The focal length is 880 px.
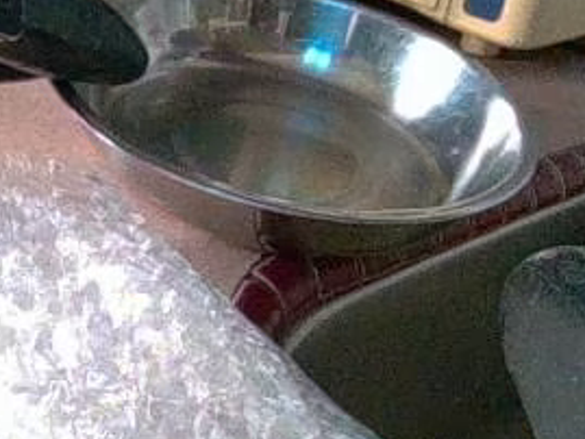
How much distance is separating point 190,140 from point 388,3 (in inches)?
7.29

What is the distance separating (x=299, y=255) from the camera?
0.869 ft

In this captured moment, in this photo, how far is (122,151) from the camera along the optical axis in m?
0.251

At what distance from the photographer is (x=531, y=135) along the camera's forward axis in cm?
30.3

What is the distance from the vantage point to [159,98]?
12.90 inches

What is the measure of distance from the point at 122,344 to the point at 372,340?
14.5cm

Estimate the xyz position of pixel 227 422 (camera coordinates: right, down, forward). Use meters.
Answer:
(-0.011, 0.034, 0.146)

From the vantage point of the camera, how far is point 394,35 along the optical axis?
354 mm

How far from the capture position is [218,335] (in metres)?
0.159

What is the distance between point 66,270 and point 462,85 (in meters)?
0.205

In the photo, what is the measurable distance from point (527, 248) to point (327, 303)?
112 mm

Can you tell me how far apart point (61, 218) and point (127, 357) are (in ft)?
0.127

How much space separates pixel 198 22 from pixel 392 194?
11.3cm

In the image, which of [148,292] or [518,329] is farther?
[148,292]

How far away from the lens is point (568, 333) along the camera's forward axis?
0.091 metres

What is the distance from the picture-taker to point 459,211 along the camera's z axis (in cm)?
26.0

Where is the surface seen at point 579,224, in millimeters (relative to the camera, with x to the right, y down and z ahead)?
(115, 3, 370)

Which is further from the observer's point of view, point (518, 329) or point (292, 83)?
point (292, 83)

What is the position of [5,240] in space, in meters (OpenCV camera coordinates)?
(-0.059, 0.004, 0.173)

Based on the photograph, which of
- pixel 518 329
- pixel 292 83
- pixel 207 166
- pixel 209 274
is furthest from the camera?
pixel 292 83

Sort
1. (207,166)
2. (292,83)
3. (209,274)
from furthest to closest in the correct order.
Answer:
1. (292,83)
2. (207,166)
3. (209,274)

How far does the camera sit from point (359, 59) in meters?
0.360
